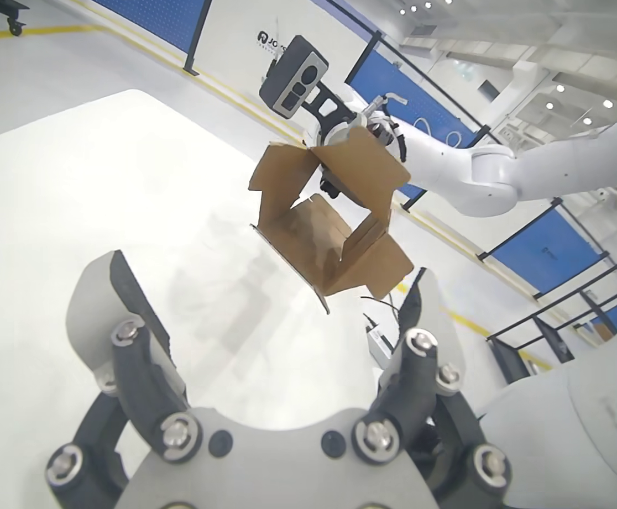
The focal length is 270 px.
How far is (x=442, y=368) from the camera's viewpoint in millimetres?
81

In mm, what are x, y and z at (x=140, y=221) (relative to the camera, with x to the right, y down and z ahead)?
(-219, -44, 324)

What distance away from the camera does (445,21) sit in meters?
4.803

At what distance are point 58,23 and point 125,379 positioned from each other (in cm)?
322.5

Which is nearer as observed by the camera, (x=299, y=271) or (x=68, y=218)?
(x=299, y=271)

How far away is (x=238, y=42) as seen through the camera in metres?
2.386

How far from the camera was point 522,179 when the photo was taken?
0.471 metres

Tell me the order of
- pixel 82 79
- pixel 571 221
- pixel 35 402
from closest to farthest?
1. pixel 35 402
2. pixel 82 79
3. pixel 571 221

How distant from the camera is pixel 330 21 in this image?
7.537ft

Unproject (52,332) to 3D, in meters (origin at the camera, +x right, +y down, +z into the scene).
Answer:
(-0.216, 0.067, 0.194)

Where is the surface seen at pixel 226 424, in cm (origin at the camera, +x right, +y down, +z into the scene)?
(-1.9, 3.9, 5.8)

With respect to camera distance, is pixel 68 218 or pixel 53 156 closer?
pixel 68 218

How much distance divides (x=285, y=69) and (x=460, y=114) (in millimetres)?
3797

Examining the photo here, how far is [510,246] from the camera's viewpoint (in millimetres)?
3641

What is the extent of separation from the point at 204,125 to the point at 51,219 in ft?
6.710

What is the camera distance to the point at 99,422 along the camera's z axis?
0.211 feet

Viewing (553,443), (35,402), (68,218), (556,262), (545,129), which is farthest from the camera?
(545,129)

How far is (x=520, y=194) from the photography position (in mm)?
486

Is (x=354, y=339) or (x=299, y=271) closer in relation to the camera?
(x=299, y=271)

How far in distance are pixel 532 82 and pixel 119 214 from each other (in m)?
6.161

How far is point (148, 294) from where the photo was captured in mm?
270

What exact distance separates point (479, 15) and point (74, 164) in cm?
664.3

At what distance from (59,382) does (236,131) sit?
2402 millimetres
